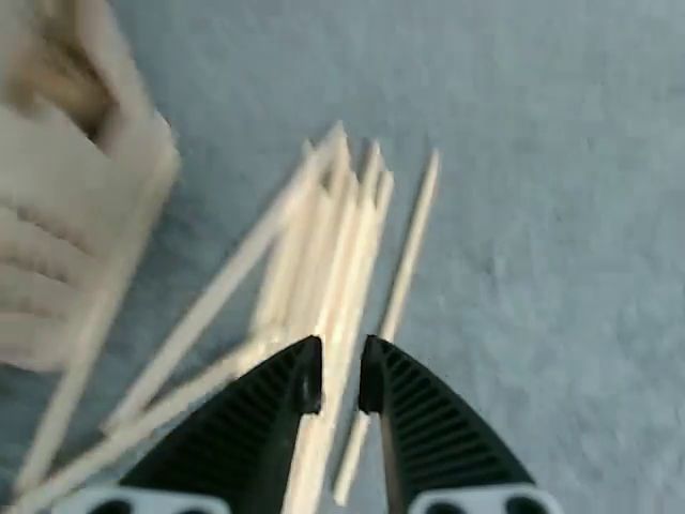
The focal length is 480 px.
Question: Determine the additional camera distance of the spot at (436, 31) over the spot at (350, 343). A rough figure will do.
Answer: 4 centimeters

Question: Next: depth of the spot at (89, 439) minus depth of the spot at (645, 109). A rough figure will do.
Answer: -8 centimeters

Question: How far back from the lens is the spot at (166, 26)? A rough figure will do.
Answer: 26 centimeters

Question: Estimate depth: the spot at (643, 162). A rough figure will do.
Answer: 29 centimeters

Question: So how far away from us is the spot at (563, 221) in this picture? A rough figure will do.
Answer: 28 centimeters

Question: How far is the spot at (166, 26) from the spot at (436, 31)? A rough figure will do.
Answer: 15 centimeters

